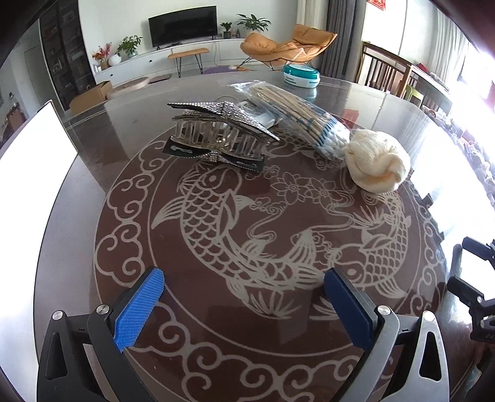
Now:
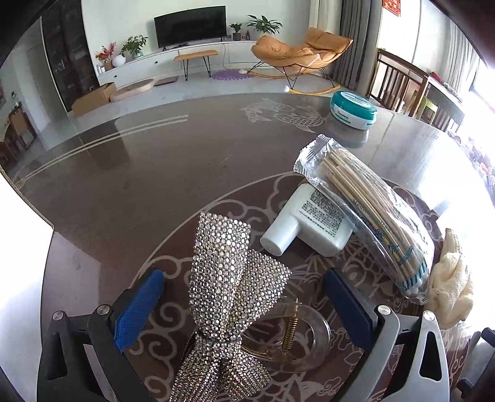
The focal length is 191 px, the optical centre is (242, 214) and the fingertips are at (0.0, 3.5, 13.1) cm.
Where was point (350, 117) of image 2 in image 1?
[295, 79]
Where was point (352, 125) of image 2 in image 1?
[297, 84]
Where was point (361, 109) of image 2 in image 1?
[304, 72]
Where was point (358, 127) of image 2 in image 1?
[303, 86]
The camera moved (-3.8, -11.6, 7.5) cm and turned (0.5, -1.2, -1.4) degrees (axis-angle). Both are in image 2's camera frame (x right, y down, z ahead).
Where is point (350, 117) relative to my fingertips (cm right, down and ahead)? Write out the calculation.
Match in image 1: (295, 79)
Lens distortion: too large to triangulate
Depth ≈ 21.5 cm
Right of the camera ≈ 15.4 cm
Down from the camera ≈ -13.8 cm
From the fingertips = (right, down, depth) − fingertips = (15.4, -13.8, 21.5) − (0.0, 3.5, 13.1) = (15.4, -17.3, 8.4) cm
Is that point where the fingertips would close? no
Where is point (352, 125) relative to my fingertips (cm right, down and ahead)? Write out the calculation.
Match in image 1: (297, 84)
Lens distortion: too large to triangulate
Depth ≈ 22.2 cm
Right of the camera ≈ 16.1 cm
Down from the camera ≈ -12.9 cm
From the fingertips = (right, down, depth) − fingertips = (16.1, -12.9, 22.2) − (0.0, 3.5, 13.1) = (16.1, -16.4, 9.1) cm
Is that point where the fingertips would close? no
